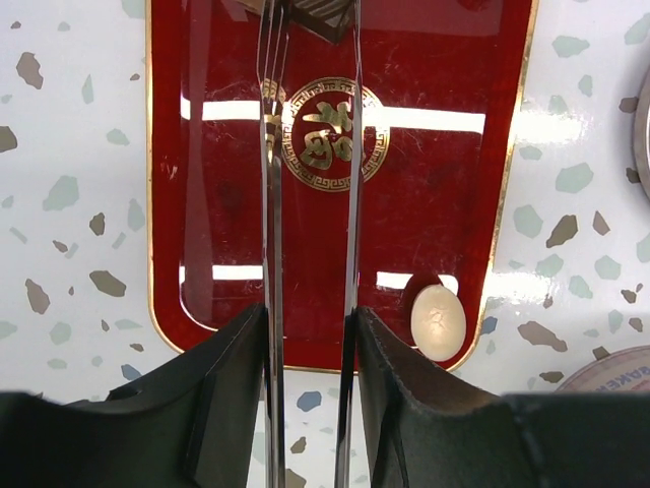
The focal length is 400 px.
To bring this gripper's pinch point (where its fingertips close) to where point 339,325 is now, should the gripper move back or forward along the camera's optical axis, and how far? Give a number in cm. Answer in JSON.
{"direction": "forward", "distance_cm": 7.0}

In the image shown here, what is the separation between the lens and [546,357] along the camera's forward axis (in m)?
0.223

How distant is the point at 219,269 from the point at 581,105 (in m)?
0.203

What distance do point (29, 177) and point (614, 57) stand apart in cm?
30.1

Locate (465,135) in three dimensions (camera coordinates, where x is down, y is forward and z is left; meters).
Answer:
(-0.055, 0.196, -0.067)

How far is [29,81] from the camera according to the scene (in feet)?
0.644

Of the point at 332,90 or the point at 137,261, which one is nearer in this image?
the point at 332,90

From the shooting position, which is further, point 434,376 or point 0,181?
point 0,181

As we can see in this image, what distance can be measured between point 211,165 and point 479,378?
18.9 cm

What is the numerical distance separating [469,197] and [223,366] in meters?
0.157

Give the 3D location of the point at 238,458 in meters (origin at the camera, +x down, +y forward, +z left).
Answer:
(0.053, 0.100, 0.024)

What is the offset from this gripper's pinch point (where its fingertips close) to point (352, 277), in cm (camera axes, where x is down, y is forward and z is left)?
(-0.9, 6.2, -2.0)

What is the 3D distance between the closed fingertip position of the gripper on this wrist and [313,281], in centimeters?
6.5

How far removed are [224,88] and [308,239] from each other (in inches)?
3.35

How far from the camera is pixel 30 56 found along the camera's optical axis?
0.636 ft

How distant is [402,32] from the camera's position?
0.611ft

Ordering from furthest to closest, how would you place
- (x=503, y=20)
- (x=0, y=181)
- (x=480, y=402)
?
(x=0, y=181) > (x=503, y=20) > (x=480, y=402)

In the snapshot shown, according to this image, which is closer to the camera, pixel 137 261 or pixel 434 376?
pixel 434 376

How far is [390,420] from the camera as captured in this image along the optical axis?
69 millimetres

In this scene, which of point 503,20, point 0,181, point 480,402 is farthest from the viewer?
point 0,181

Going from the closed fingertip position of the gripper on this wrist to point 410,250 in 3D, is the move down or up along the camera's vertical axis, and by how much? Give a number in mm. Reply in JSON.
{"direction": "up", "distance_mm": 23}

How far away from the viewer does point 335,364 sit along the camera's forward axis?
0.680 ft

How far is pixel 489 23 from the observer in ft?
0.607

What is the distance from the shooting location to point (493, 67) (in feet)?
0.619

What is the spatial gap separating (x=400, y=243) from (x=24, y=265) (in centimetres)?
20.7

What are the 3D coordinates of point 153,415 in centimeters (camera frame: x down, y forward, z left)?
(2.3, 5.3, 2.4)

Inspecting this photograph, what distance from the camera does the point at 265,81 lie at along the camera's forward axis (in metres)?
0.192
